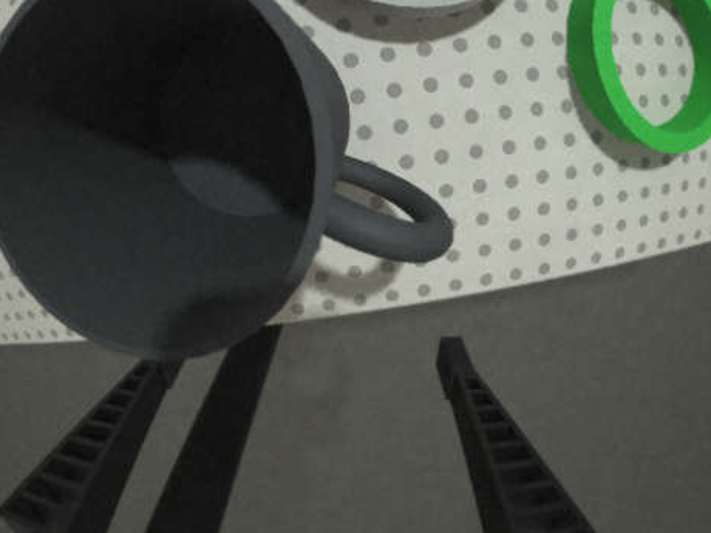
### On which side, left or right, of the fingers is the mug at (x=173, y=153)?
Left, I think.

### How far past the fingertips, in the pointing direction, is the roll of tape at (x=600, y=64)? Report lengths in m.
0.03m in the pointing direction.

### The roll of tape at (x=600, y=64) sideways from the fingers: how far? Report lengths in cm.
Close to 12cm to the right.

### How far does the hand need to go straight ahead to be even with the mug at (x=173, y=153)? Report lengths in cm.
That'd be 6cm.

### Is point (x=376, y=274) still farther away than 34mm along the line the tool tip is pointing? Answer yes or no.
Yes

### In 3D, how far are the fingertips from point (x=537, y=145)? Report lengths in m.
Around 0.13m to point (x=537, y=145).

